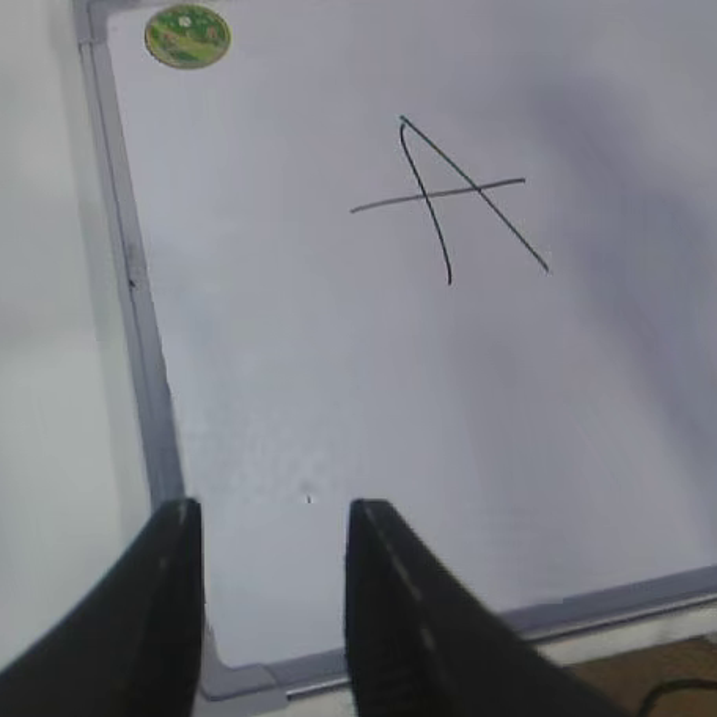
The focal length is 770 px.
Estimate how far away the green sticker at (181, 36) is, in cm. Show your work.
Actual span ~ 5.8 cm
Edges: (145, 36), (231, 36)
Span in pixels = 231 - 145 = 86 px
Distance from the camera = focal length * actual span / span in pixels = 770 * 5.8 / 86 = 51.9 cm
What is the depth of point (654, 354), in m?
0.460
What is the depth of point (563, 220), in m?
0.492
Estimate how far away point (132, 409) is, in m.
0.426
